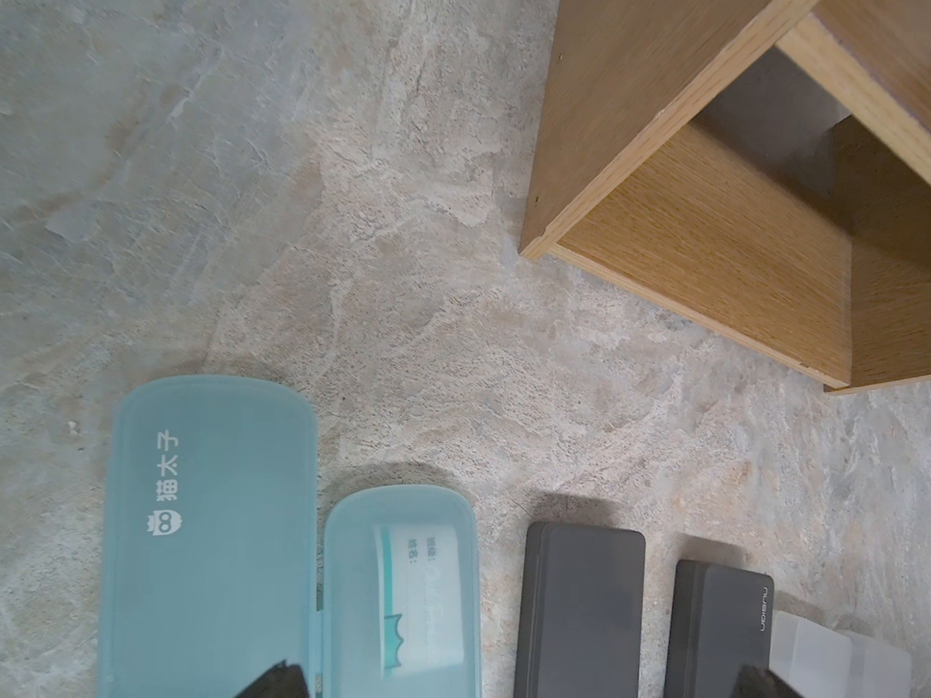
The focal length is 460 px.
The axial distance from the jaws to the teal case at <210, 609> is 0.070 m.
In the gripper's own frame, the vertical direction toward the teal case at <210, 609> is down.
